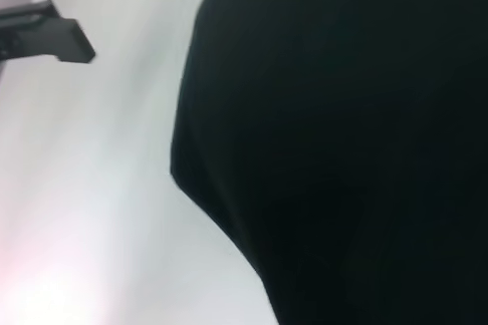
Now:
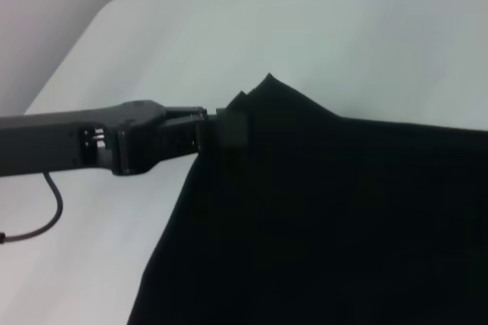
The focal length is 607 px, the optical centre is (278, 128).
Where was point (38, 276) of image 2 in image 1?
[108, 64]
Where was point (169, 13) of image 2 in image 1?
out of view
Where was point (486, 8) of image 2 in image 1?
out of view
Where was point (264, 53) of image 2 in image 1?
out of view
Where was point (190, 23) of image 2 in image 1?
out of view
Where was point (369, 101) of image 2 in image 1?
out of view
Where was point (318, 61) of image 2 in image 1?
out of view
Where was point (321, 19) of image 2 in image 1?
out of view
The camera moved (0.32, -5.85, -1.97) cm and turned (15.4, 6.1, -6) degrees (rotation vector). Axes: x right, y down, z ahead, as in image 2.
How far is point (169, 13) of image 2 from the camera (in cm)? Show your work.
Same point in image 1: out of view, so can't triangulate
Depth by eye ≈ 64.9 cm
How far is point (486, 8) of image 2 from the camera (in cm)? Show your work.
Same point in image 1: out of view, so can't triangulate
Depth by eye ≈ 37.3 cm
